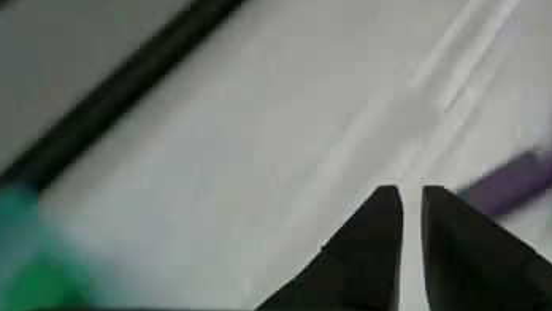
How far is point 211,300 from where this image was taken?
289 mm

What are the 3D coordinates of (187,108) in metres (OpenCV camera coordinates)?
(-0.056, -0.031, 0.345)

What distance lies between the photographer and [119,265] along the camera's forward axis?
1.005ft

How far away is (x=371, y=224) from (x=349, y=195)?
0.723 feet

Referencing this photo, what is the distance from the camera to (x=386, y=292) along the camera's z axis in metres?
0.06

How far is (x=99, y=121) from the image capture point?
341 millimetres

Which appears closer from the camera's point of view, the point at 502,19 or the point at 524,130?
the point at 524,130

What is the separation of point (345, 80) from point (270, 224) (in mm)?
107

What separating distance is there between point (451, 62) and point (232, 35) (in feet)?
0.51

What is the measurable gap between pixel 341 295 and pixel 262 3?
0.34 meters

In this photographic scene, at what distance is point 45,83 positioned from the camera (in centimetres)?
131.9

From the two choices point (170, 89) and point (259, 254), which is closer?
point (259, 254)

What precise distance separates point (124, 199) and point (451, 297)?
27.3cm

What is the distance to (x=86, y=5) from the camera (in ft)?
4.66

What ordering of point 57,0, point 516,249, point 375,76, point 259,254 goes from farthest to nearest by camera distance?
1. point 57,0
2. point 375,76
3. point 259,254
4. point 516,249

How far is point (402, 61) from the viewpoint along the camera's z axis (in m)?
0.34

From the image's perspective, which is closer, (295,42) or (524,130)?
(524,130)

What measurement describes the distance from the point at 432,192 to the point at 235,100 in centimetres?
25.3

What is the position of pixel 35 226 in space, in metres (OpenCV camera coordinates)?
(-0.121, 0.035, 0.282)

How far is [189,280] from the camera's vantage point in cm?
29.6

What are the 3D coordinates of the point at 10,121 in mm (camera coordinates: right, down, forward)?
(-608, -82, 1276)

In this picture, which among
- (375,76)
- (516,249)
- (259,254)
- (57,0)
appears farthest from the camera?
(57,0)

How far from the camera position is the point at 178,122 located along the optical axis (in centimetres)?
34.1
